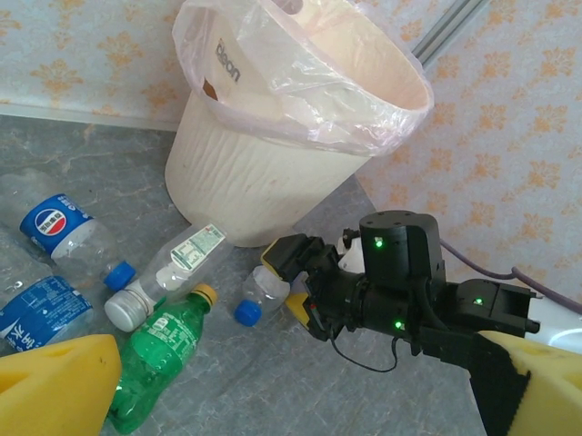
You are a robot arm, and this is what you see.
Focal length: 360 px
Seen from the camera, to align the gripper with the green bottle seen at (158, 350), should I move the gripper right or left? Format: JSON
Answer:
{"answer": "left"}
A hand reaching in from which edge of the photo is less likely to knock the green bottle seen at (158, 350), left or right? Format: JSON
Answer:
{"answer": "right"}
